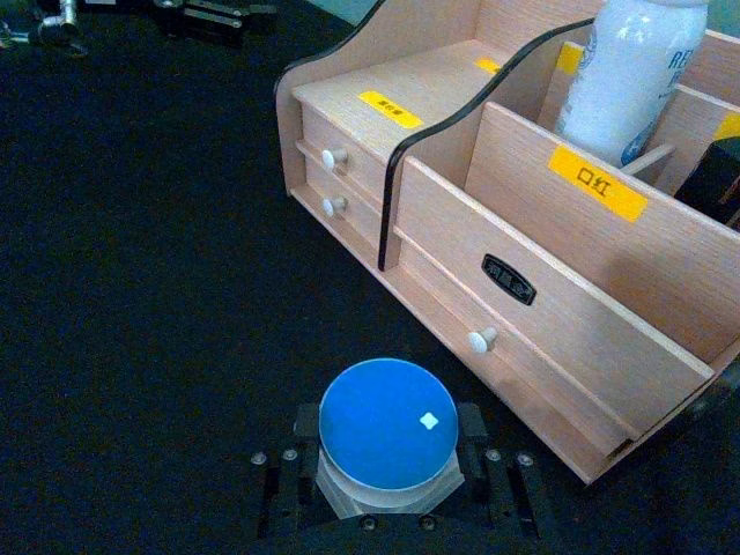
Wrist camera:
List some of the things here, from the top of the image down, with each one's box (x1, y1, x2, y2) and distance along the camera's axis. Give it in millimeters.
white bottle: [555, 0, 710, 168]; 191 mm
wooden desk organizer: [276, 0, 740, 483]; 175 mm

